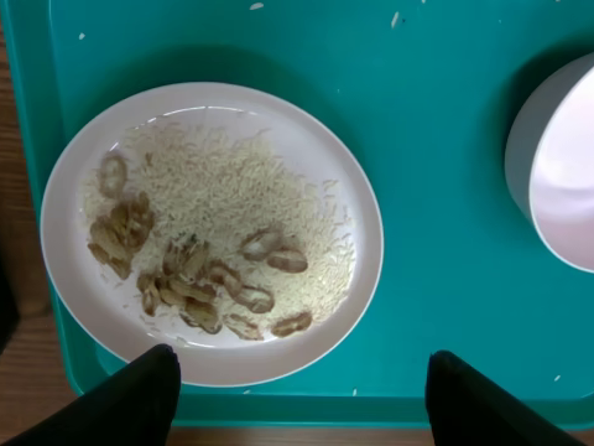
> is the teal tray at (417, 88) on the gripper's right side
yes
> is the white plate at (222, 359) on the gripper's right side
no
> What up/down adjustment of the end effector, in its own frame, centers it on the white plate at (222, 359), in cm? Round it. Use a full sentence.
The TCP, moving up or down in the tool frame to center on the white plate at (222, 359), needs to go 12 cm down.
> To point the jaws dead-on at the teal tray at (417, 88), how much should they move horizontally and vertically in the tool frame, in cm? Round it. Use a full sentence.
To center the teal tray at (417, 88) on the tool axis, the gripper moves 6 cm right and 4 cm up.
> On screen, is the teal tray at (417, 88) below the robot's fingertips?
No.
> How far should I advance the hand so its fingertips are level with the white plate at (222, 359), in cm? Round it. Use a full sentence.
Along the tool axis, the white plate at (222, 359) sits beyond the tool tip by 13 cm.
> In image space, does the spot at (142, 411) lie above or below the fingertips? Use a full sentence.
The spot at (142, 411) appears below the fingertips in the image.
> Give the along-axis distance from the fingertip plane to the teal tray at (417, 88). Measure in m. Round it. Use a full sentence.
The remaining forward travel before the fingers are even with the teal tray at (417, 88) is 0.15 m.
